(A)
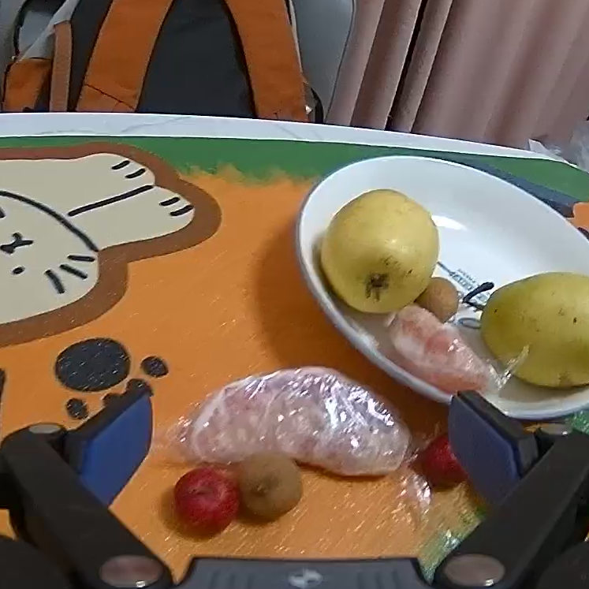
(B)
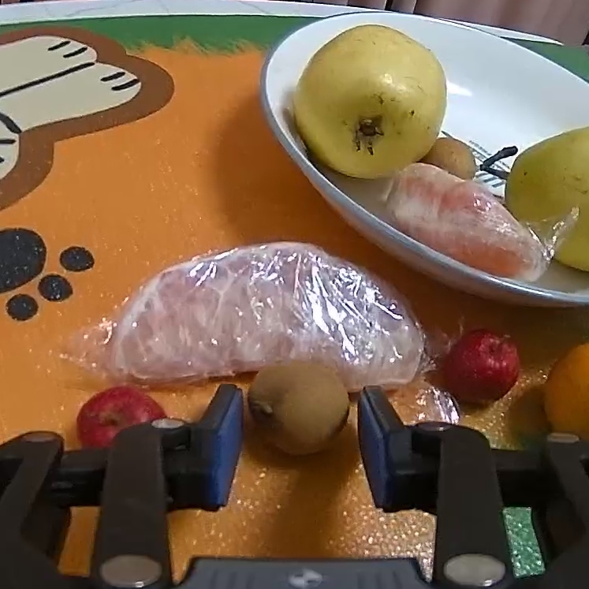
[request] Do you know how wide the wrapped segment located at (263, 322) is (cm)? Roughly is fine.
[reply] 4 centimeters
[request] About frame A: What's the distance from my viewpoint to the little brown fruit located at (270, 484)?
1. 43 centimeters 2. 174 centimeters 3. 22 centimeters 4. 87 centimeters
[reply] 3
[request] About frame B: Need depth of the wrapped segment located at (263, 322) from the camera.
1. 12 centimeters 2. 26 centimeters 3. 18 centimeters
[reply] 3
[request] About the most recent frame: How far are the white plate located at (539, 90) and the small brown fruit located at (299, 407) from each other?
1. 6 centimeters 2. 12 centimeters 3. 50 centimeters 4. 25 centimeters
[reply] 4
